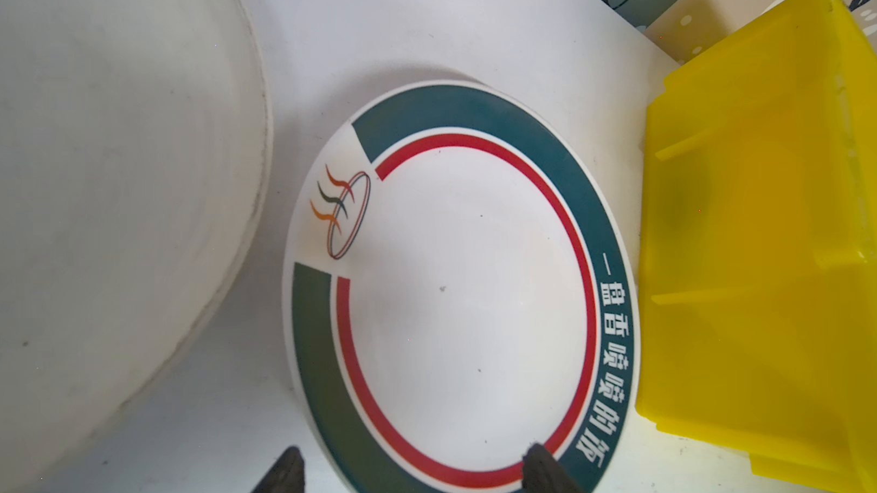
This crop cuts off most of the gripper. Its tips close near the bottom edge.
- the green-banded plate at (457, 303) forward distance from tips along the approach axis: 7.7 centimeters
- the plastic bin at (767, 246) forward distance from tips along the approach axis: 9.3 centimeters
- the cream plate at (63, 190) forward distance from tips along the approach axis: 4.4 centimeters
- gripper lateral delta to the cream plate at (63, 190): left: 10.2 centimeters
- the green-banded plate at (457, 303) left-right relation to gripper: right
